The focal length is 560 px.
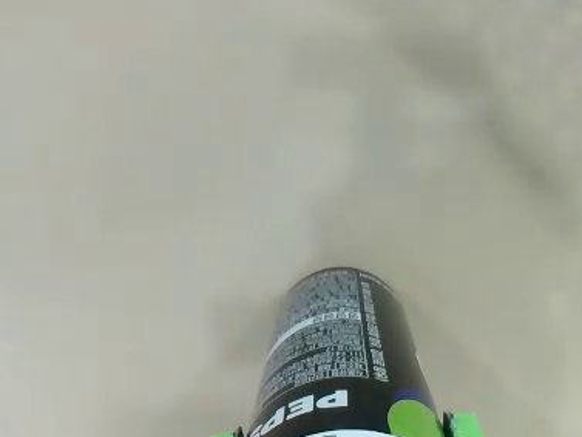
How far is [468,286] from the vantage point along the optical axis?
9.40 inches

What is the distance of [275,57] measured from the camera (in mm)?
236

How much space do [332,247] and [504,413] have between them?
116 mm

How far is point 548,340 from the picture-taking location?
237mm

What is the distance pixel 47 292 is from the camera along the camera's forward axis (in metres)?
0.258

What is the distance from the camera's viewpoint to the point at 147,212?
249 millimetres

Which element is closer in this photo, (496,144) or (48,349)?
(496,144)

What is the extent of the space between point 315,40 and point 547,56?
10.2cm

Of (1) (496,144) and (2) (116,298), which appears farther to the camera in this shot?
(2) (116,298)

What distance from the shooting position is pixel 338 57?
23.3 cm

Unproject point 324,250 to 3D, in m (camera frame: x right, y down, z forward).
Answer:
(0.015, 0.014, 0.243)

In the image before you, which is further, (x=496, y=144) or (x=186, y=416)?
(x=186, y=416)

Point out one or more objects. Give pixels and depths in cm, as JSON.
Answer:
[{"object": "can", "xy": [337, 376], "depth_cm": 13.3}]

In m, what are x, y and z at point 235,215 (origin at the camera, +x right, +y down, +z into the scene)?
(-0.024, -0.002, 0.245)

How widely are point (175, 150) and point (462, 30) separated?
0.136 metres

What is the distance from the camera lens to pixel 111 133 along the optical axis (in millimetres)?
246

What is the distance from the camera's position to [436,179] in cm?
23.5

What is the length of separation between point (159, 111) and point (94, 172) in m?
0.041
